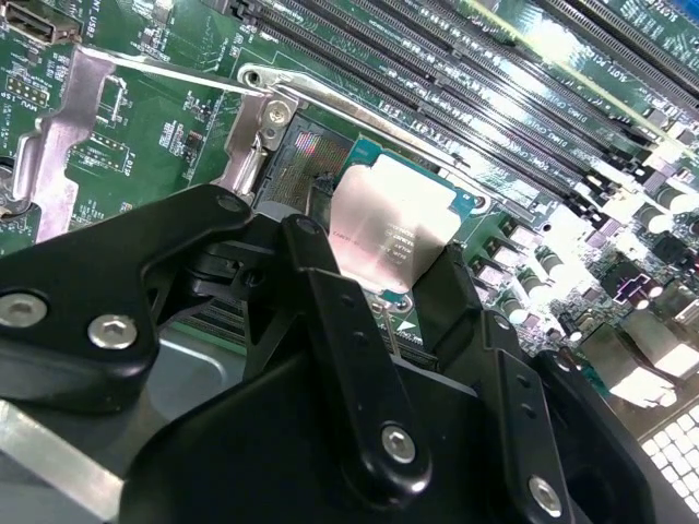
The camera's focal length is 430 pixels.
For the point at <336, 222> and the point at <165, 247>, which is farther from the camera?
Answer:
the point at <336, 222>
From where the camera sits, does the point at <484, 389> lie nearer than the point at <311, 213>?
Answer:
yes
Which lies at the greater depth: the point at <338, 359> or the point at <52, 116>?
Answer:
the point at <52, 116>
